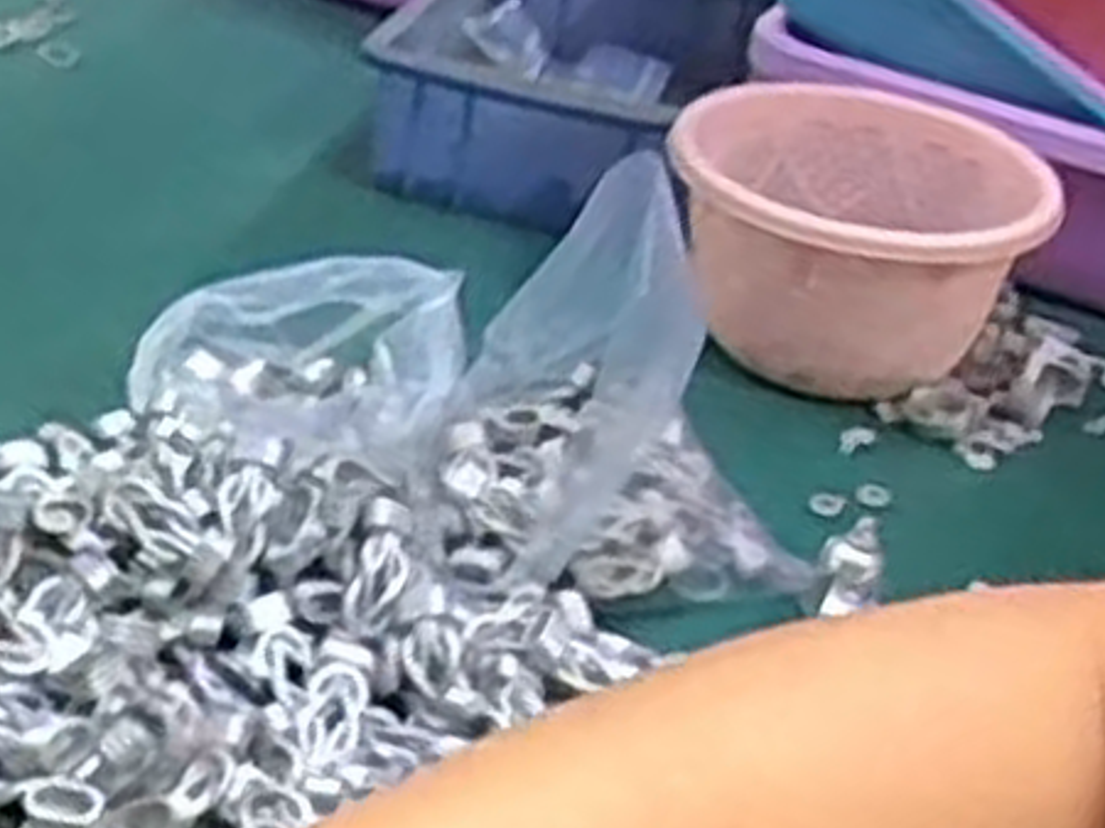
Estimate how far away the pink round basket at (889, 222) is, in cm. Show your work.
Edges: (687, 215), (1064, 215)
Real span ≈ 15.2 cm
Apparent span = 1064 − 687 = 377 px
Focal length ≈ 1820 px
Depth = focal length × real span / apparent span = 1820 × 15.2 / 377 = 73.4 cm
